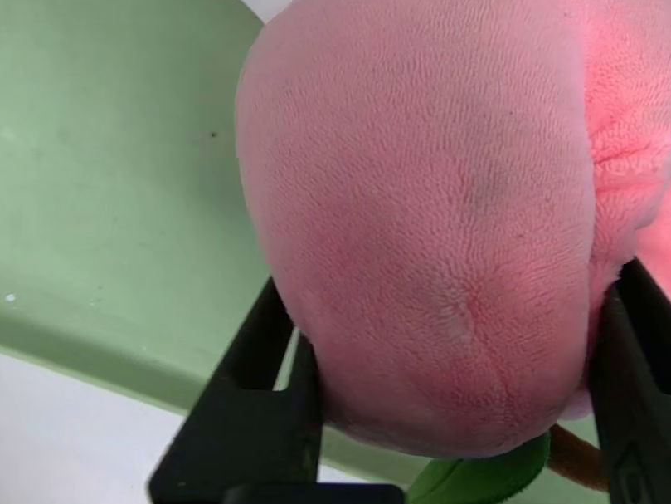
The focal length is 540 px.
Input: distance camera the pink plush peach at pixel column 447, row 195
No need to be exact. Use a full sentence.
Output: The camera sees the pink plush peach at pixel column 447, row 195 at a depth of 79 mm.
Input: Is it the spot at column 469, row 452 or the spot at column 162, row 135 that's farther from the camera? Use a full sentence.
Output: Of the spot at column 469, row 452 and the spot at column 162, row 135, the more remote from the camera is the spot at column 162, row 135.
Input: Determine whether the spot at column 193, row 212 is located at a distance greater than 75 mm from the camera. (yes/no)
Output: yes
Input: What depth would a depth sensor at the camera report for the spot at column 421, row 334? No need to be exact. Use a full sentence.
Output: Relative to the camera, the spot at column 421, row 334 sits at a depth of 83 mm.
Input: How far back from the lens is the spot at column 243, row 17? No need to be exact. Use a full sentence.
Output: The range from the camera to the spot at column 243, row 17 is 161 mm.
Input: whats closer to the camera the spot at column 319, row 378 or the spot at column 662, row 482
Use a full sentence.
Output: Looking at the spot at column 319, row 378 and the spot at column 662, row 482, what sits nearer the lens is the spot at column 662, row 482.
